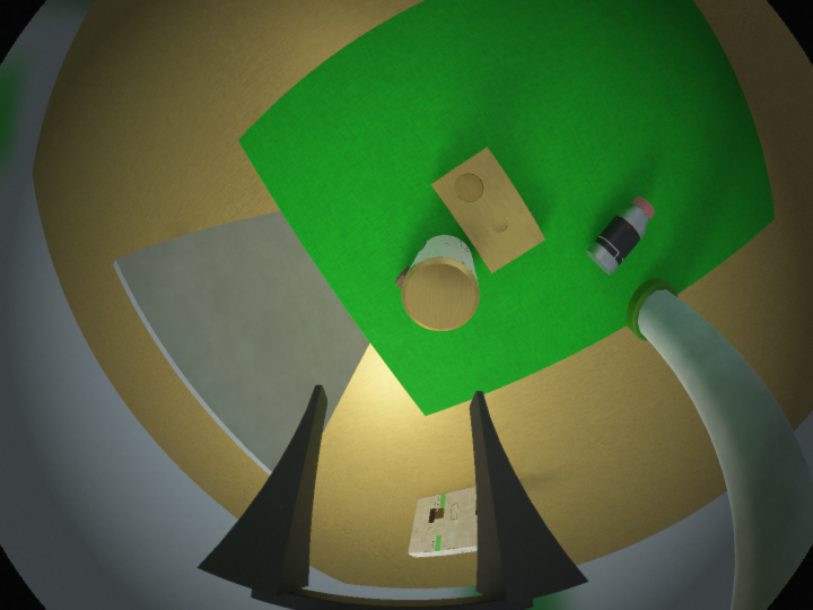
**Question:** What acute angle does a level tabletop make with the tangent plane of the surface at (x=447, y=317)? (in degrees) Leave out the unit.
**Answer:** 0

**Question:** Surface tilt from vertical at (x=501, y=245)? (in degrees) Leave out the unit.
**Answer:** 90

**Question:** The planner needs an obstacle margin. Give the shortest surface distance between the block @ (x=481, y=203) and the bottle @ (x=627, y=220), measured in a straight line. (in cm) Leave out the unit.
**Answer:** 5.6

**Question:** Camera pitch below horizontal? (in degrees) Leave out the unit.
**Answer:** 65

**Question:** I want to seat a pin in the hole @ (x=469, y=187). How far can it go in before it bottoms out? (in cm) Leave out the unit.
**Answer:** 1.3

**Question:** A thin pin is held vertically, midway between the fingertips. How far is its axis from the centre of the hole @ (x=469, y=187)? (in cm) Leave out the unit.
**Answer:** 9.1

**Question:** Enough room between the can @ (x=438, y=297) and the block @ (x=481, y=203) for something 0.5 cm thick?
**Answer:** yes

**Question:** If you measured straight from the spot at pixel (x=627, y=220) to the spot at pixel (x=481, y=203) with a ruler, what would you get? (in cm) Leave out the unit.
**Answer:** 17.4

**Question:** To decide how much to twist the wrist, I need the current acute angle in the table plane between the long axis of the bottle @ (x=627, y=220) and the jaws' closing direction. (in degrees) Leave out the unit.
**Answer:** 56

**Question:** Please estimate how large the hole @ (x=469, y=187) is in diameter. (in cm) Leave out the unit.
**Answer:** 3.2

